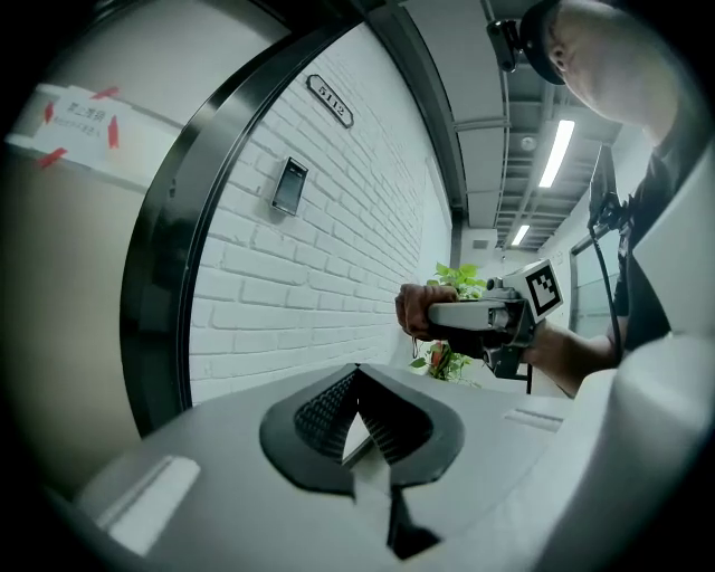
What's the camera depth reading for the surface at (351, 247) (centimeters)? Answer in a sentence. Seen from the camera, the surface at (351, 247) lies at a depth of 66.6 cm.
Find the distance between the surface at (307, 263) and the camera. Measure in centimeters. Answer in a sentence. The distance between the lens and the surface at (307, 263) is 50.2 cm.
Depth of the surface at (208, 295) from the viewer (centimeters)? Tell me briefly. The scene depth at the surface at (208, 295) is 28.9 cm.
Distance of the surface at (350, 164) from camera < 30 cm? No.
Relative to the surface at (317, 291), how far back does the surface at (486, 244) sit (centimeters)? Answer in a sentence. The camera's distance to the surface at (486, 244) is greater than its distance to the surface at (317, 291) by 287.8 cm.
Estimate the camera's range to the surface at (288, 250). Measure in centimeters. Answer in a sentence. From where the picture was taken, the surface at (288, 250) is about 44.5 cm away.
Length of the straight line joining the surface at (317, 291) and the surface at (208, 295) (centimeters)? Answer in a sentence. The distance of the surface at (317, 291) from the surface at (208, 295) is about 31.8 cm.
